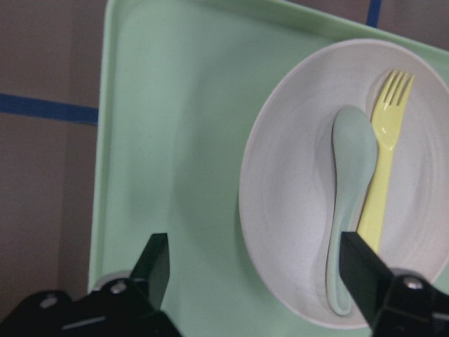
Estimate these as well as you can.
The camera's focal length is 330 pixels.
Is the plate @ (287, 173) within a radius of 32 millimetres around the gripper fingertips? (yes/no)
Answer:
no
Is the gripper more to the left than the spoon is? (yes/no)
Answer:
yes
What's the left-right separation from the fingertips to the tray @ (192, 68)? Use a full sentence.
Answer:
The left/right displacement of the tray relative to the tool tip is 35 millimetres to the left.
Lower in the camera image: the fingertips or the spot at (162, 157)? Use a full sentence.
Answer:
In the camera image, the fingertips appear lower than the spot at (162, 157).
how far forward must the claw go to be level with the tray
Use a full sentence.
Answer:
Looking down the gripper's axis, the fingertips are behind the tray by 57 millimetres.
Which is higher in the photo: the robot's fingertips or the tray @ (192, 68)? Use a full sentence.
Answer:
The tray @ (192, 68) is higher in the photo.
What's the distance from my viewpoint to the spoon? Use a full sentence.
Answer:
Seen from the camera, the spoon lies at a depth of 222 millimetres.
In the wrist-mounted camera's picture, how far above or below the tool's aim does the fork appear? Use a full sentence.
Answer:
To line the gripper up with the fork in its own frame, it must move 72 millimetres up.
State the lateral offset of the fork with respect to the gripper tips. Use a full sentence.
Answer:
Compared with the fingertips, the fork sits off to the side by 106 millimetres to the right.
